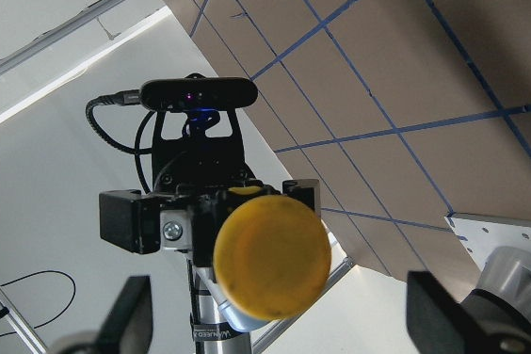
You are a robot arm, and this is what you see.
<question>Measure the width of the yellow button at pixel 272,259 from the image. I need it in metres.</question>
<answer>0.038 metres</answer>
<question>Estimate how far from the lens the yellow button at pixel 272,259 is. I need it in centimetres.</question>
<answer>13.7 centimetres</answer>
